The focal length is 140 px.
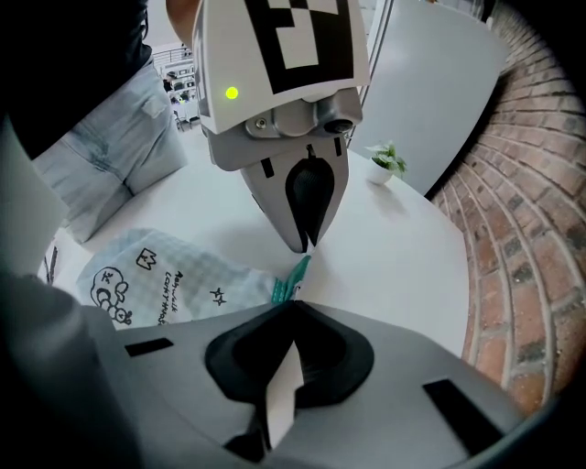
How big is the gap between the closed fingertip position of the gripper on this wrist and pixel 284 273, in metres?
0.04

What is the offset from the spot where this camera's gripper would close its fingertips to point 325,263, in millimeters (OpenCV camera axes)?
(43, -19, 47)

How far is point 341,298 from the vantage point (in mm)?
133

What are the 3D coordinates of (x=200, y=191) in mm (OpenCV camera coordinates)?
(-152, -67, 195)

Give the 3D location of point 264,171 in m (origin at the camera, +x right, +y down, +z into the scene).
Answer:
(-0.020, -0.041, 0.087)

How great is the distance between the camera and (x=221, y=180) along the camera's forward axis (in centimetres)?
21.5

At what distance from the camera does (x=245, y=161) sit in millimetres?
75

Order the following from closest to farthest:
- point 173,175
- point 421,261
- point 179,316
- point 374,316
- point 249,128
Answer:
1. point 249,128
2. point 179,316
3. point 374,316
4. point 421,261
5. point 173,175

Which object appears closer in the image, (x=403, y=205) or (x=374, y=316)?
(x=374, y=316)

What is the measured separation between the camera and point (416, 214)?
0.767ft

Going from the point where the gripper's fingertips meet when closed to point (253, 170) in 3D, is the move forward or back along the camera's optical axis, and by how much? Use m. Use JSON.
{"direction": "back", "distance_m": 0.023}

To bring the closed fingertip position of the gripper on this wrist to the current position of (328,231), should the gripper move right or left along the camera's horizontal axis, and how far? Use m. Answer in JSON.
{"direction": "right", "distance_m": 0.052}

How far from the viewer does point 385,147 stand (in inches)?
8.73

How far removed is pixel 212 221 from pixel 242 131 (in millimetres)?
135

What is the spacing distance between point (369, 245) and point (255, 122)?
7.26 inches

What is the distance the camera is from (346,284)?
0.465ft

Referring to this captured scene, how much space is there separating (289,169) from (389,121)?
0.74 metres

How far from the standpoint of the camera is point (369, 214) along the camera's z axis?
0.21 meters

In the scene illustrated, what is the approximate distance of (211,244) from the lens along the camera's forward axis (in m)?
0.15

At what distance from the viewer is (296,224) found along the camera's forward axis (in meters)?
0.12

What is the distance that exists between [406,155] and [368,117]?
25.9cm

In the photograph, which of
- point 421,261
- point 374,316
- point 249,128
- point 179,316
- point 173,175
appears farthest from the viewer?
point 173,175

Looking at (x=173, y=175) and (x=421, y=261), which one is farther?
(x=173, y=175)

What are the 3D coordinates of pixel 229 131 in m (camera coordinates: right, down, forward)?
(-0.036, -0.056, 0.062)

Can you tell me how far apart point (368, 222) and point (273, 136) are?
0.611 ft

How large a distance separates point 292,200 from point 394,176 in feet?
1.19

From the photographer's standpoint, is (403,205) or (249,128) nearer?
(249,128)
